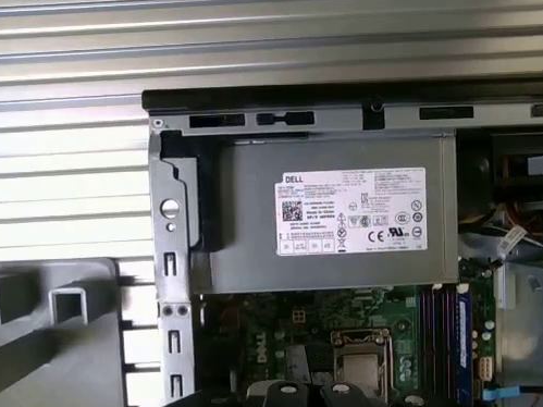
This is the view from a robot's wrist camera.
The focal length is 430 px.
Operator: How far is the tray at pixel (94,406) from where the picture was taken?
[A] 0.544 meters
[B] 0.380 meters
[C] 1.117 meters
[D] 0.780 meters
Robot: B
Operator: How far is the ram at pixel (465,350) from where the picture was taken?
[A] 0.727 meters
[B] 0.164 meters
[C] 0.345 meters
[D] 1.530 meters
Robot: C
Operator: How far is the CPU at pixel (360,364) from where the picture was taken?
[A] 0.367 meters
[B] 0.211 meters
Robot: A
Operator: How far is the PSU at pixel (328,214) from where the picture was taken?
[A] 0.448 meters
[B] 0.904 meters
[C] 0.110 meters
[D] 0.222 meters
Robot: D
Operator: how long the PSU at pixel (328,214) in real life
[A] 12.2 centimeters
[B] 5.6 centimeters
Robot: A
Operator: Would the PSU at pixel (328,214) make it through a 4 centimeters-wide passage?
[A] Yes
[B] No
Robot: B
